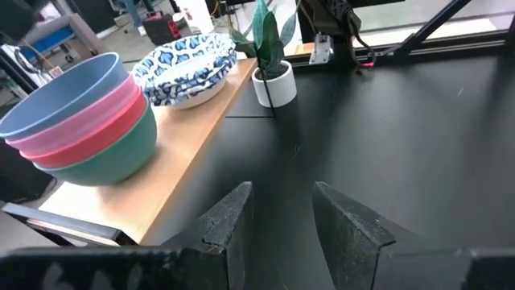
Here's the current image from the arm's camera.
Where in the image do you see the slate-blue bowl, and how far from the camera (in m)?
(59, 80), 0.349 meters
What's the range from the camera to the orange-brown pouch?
I don't see an orange-brown pouch.
